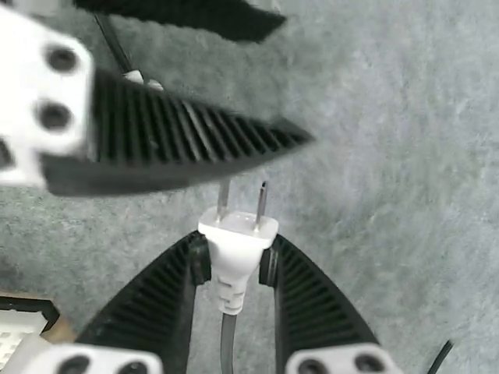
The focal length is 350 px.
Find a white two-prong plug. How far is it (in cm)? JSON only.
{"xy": [238, 235], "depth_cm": 12.3}
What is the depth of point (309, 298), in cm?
9.8
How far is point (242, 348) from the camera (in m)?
0.268
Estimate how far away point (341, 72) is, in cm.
22.1
